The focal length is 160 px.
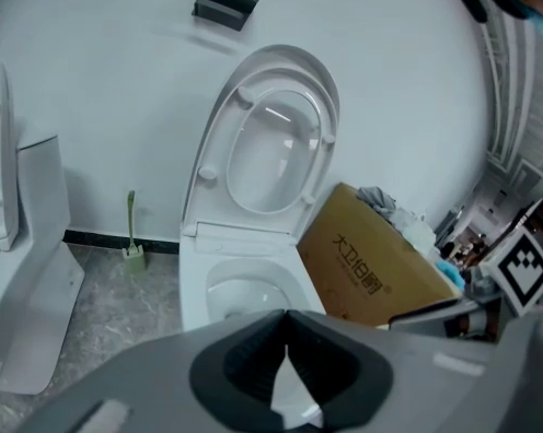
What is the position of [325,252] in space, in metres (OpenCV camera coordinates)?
(0.300, 0.196, 0.868)

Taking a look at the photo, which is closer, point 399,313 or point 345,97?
point 399,313

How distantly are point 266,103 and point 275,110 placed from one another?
32 millimetres

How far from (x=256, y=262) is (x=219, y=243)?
4.99 inches

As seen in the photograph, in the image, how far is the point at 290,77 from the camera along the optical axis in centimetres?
32.6

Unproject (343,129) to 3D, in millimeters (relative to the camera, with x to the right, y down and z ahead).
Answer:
(330, -416, 694)

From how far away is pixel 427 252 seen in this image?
462 millimetres

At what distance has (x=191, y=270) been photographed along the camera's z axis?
1.168ft

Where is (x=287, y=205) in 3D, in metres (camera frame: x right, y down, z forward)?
(0.047, -0.035, 0.489)

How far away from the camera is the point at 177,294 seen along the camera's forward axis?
0.660 meters

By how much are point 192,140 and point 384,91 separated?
35.64 inches

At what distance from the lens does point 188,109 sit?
1.614 feet

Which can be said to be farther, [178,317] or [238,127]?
[178,317]

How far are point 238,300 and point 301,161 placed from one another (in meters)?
0.509

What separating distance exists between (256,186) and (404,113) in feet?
3.164

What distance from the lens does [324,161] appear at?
1.542 ft

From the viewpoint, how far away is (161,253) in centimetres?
78.8

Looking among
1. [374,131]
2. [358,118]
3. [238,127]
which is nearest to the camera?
[238,127]

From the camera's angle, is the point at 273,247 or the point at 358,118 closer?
the point at 273,247

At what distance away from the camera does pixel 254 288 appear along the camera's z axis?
547 mm

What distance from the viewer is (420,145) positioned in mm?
870

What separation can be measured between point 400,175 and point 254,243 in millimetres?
1147

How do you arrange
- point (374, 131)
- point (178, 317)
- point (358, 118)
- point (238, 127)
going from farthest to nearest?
point (374, 131)
point (358, 118)
point (178, 317)
point (238, 127)
